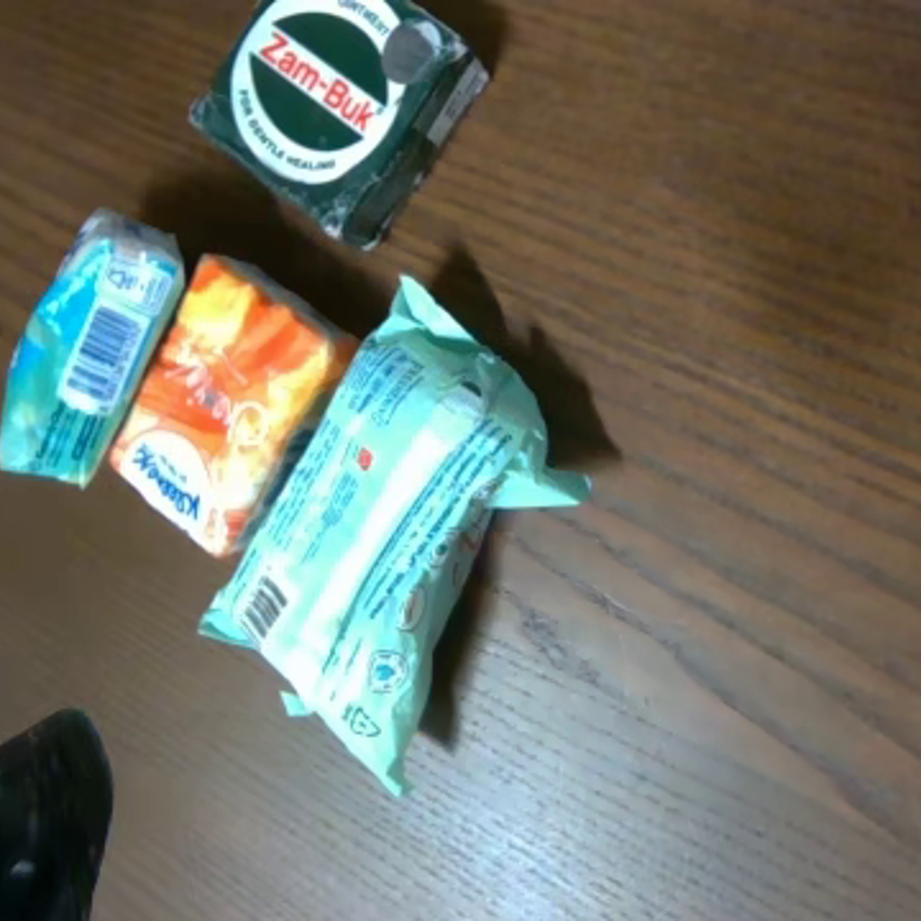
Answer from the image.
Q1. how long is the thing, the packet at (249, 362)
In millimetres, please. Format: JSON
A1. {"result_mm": 75}

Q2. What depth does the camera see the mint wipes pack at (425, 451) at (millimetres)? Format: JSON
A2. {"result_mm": 210}

